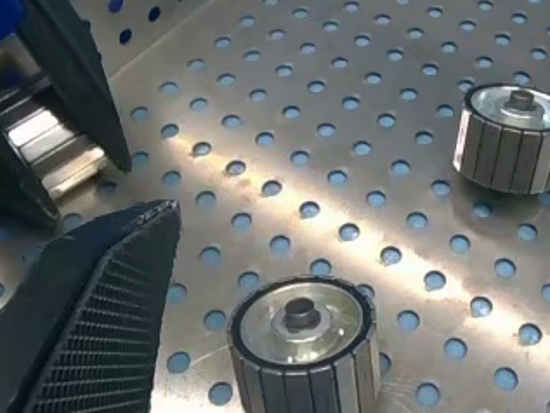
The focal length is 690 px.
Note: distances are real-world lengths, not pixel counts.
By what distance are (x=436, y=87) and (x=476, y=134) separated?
54mm

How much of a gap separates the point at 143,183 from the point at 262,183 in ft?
0.13

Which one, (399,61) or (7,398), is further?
(399,61)

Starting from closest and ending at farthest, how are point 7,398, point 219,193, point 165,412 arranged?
1. point 7,398
2. point 165,412
3. point 219,193

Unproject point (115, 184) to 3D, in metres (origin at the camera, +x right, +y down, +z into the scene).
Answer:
(-0.054, -0.008, 0.239)

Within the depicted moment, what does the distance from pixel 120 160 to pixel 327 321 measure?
0.305ft

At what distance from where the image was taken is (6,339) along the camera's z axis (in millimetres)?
68

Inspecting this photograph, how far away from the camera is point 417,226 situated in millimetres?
228

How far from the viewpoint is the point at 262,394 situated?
17.3cm

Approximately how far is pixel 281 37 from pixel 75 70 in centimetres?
10.6

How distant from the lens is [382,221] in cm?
22.9

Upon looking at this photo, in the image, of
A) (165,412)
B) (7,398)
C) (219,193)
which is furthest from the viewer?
(219,193)

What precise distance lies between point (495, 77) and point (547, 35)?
3.6cm

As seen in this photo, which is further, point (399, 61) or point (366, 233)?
point (399, 61)

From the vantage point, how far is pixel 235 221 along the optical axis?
23.3 centimetres

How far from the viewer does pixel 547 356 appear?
0.648 ft

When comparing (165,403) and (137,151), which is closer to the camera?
(165,403)

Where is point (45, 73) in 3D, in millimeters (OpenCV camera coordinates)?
(-69, -40, 211)

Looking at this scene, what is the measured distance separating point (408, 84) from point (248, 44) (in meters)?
0.07

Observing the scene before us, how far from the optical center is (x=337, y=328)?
17.7 cm

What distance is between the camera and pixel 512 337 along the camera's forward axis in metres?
0.20

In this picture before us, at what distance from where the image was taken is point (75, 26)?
0.21 meters

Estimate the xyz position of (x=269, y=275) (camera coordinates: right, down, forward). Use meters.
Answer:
(-0.001, 0.021, 0.219)
